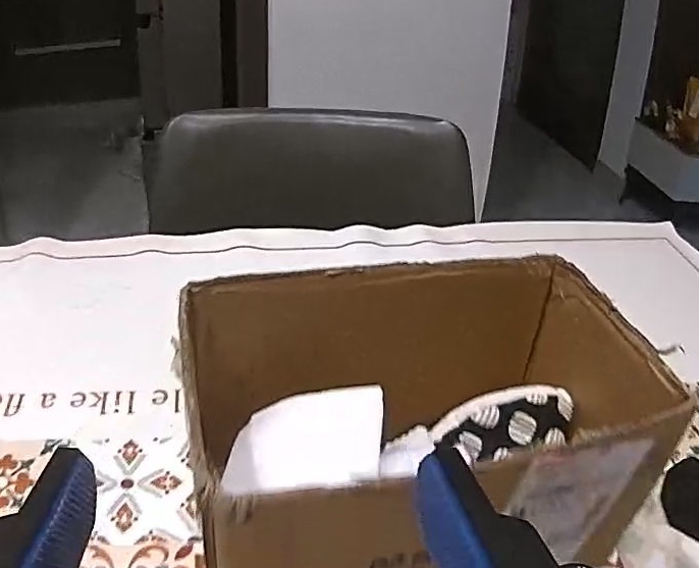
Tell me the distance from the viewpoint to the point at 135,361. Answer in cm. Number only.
48.0
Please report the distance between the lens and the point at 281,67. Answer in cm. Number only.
136.2
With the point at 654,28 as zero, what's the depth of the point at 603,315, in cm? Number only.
-190.9
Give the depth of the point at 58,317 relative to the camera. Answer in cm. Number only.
51.6
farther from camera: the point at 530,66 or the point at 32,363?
point at 530,66
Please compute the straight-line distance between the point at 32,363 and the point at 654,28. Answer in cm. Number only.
261.7
